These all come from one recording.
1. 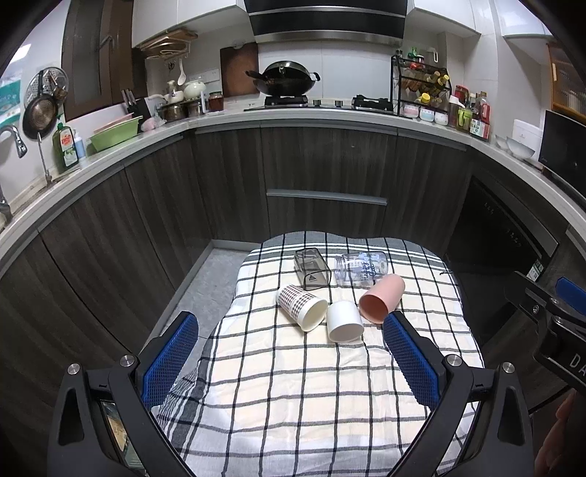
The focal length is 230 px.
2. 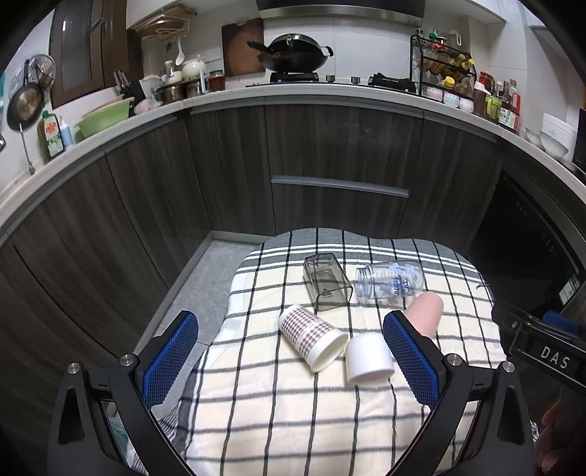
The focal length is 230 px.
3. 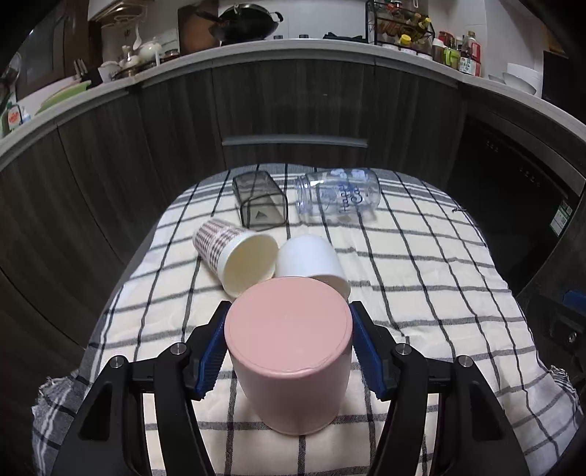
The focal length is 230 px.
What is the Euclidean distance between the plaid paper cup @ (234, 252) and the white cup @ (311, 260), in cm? ~7.0 centimeters
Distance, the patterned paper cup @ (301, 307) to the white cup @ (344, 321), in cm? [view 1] ~8.4 centimeters
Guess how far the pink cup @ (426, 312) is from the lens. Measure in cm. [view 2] ~29.7 centimeters
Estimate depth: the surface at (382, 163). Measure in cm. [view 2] ~77.5 centimeters
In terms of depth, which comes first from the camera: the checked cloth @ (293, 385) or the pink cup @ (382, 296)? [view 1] The checked cloth
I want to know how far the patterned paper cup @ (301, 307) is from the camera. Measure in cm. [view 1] ~40.9 centimeters
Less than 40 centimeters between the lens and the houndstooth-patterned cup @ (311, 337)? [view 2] Yes
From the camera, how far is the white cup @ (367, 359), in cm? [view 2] ~25.8 centimeters
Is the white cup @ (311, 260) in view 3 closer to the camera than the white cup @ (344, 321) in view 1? Yes
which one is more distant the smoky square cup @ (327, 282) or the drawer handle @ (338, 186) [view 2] The drawer handle
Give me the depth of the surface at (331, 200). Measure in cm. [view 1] ~104.5 centimeters
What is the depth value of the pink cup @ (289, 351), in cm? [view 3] ~7.9 centimeters
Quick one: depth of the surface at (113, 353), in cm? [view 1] ~58.6 centimeters
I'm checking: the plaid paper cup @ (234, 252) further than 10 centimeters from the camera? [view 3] Yes
